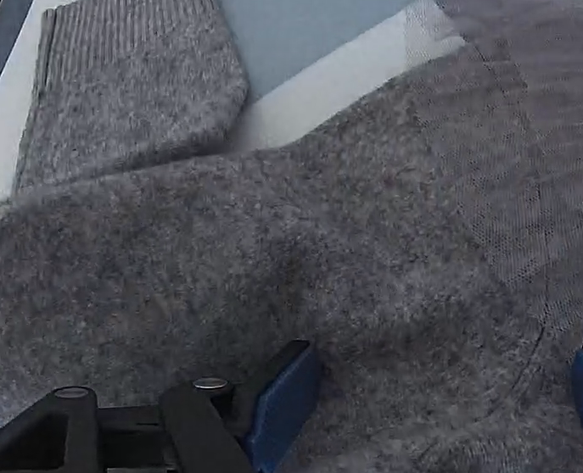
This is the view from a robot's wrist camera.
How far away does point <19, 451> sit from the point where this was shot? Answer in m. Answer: roughly 0.089 m
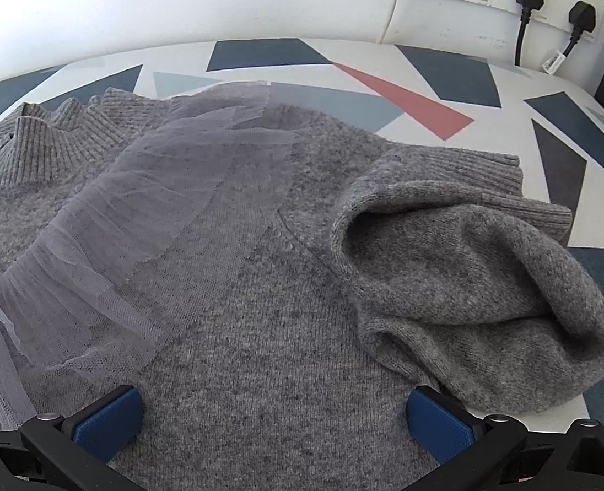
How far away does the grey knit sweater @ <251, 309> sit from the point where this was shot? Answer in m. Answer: roughly 0.166 m
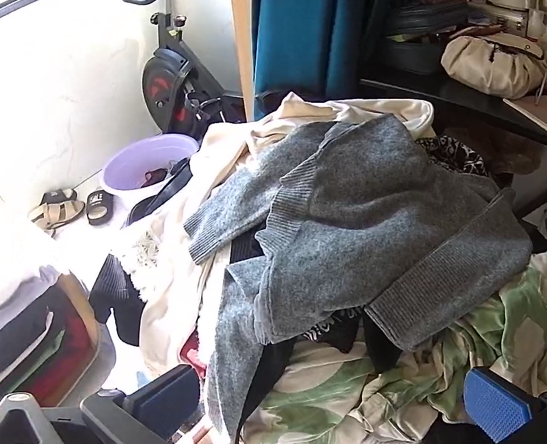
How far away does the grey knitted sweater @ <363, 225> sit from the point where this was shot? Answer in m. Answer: roughly 0.514 m
